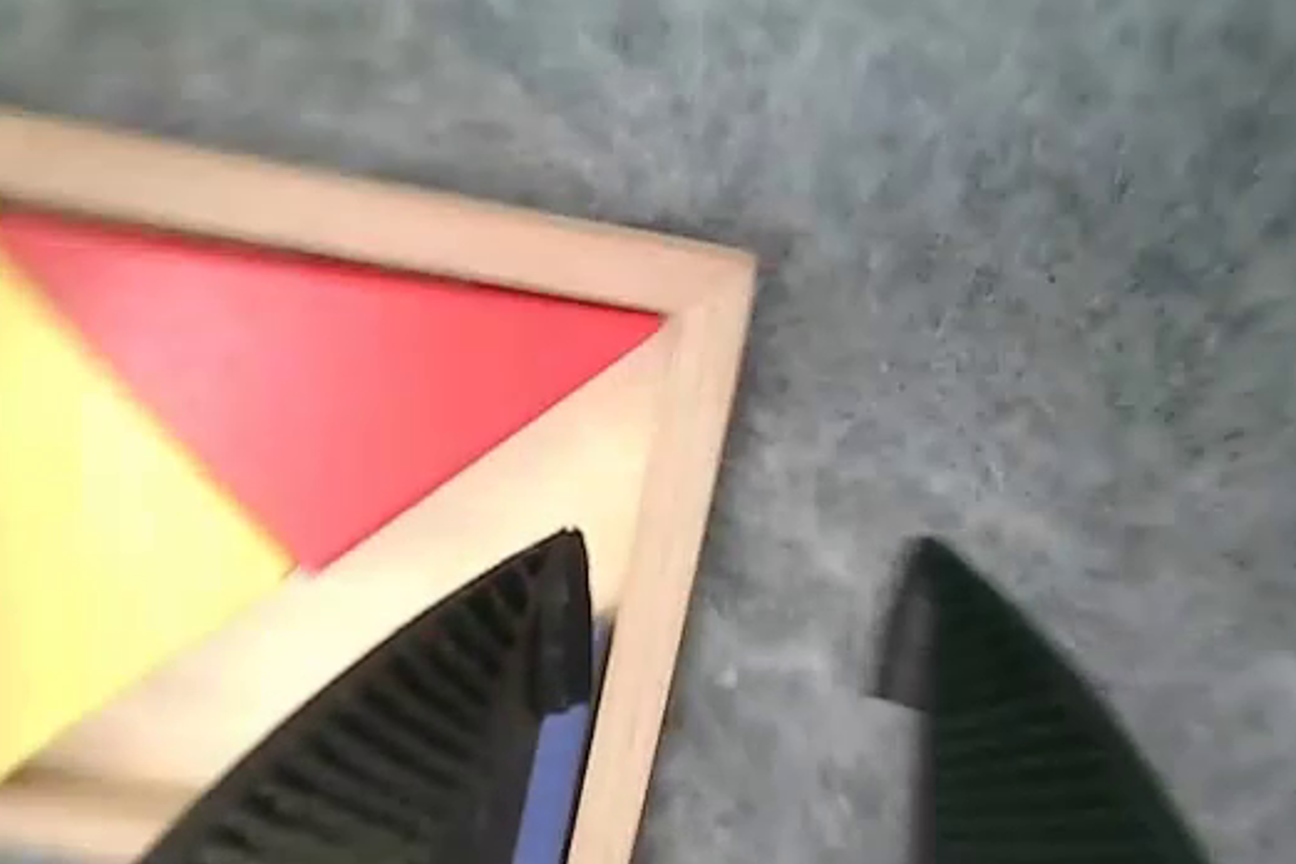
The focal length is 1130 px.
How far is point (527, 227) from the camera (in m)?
0.16
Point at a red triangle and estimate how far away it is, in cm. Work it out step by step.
Location: (336, 391)
Endpoints: (281, 543), (326, 261)
Size in the image = √((326 − 281)² + (543 − 261)²) = 286 px
Physical size ≈ 4.5 cm
Depth = focal length × physical size / size in the image = 1130 × 4.5 / 286 = 17.8 cm
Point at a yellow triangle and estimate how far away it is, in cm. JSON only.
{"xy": [108, 554], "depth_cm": 17.6}
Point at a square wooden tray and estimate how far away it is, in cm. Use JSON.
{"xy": [98, 808], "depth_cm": 19.5}
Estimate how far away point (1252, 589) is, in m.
0.19
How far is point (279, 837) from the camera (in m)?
0.08
